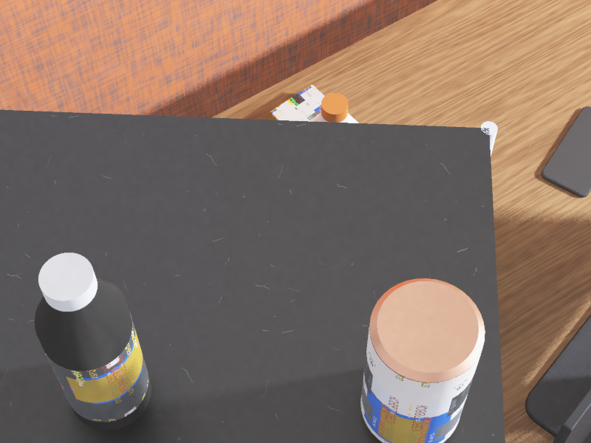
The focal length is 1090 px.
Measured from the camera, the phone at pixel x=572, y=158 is 154 cm away.
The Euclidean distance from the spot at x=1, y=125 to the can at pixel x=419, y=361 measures 41 cm.
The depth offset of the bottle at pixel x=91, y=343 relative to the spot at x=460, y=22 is -106 cm.
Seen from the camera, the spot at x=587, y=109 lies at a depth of 158 cm.
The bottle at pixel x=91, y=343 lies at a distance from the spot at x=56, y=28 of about 100 cm.
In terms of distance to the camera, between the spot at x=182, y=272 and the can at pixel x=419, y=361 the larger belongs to the spot at x=182, y=272.
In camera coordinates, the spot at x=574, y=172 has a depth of 152 cm.
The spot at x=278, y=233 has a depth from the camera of 80 cm.
